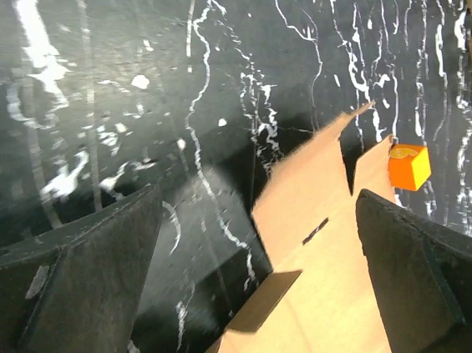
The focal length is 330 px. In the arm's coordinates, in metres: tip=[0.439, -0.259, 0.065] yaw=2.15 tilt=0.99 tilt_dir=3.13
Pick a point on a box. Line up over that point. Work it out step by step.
Box: pixel (322, 228)
Where the gripper would land: (208, 182)
Gap right in the picture ≈ 0.096 m
Gap up in the picture ≈ -0.046 m
Picture right, in the arm's axes = (cos(yaw), sin(yaw)) = (cos(2.15), sin(2.15)) = (-0.547, 0.837)
Picture up, in the arm's axes = (-sin(yaw), cos(yaw)) = (-0.837, -0.547)
Move = gap right * picture right + gap up * picture up = 0.096 * (-0.547, 0.837) + (-0.046) * (-0.837, -0.547) = (-0.014, 0.106) m
Target = tip + move = (0.439, -0.259) + (-0.014, 0.106) = (0.425, -0.153) m
Distance to move = sqrt((-0.014)^2 + 0.106^2) = 0.107 m
Already lined up (within 0.02 m)? 0.107 >= 0.02, so no
